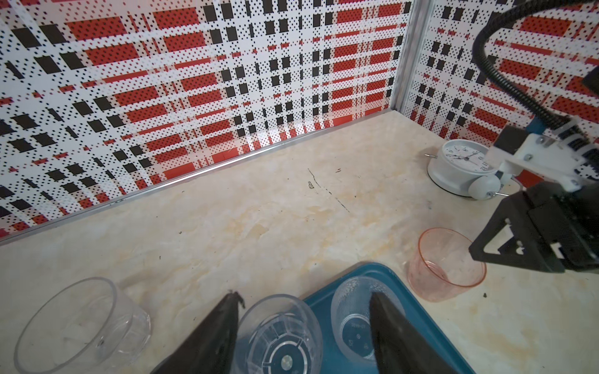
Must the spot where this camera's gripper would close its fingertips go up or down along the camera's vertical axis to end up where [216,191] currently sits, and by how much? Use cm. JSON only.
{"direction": "up", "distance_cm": 3.6}

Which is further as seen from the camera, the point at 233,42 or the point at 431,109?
the point at 431,109

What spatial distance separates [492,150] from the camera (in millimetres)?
252

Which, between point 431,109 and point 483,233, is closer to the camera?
point 483,233

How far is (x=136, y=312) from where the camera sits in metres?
0.265

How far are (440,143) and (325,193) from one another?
33.8cm

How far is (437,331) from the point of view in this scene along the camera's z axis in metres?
0.262

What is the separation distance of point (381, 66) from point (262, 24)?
0.363m

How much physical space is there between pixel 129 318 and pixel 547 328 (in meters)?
0.514

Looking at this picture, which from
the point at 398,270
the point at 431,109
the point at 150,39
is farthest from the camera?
the point at 431,109

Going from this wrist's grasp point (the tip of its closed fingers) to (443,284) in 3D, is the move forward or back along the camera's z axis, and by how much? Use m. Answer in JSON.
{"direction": "forward", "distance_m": 0.147}

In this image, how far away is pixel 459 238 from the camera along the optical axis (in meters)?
0.277

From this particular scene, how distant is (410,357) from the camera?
6.2cm

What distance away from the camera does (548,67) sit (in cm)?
39.1

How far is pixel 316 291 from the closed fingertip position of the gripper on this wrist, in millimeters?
222

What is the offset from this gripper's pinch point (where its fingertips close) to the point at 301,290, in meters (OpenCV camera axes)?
(-0.002, 0.095, 0.215)

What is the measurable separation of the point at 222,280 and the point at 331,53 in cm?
52.9

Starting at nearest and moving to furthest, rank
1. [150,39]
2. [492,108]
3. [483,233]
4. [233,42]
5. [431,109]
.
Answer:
[483,233] → [150,39] → [233,42] → [492,108] → [431,109]

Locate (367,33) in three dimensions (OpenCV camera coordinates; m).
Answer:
(0.164, -0.362, 0.536)

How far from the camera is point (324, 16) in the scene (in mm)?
469

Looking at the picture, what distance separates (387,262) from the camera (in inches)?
13.14

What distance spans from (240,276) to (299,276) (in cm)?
9.2

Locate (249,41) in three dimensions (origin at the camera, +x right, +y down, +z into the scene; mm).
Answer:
(-111, -277, 435)

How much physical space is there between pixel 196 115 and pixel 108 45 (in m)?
0.167

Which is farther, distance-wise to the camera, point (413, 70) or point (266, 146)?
point (413, 70)

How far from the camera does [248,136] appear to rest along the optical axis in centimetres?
56.9

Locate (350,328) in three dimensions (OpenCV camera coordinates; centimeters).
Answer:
(6.2, 17.4, 27.2)
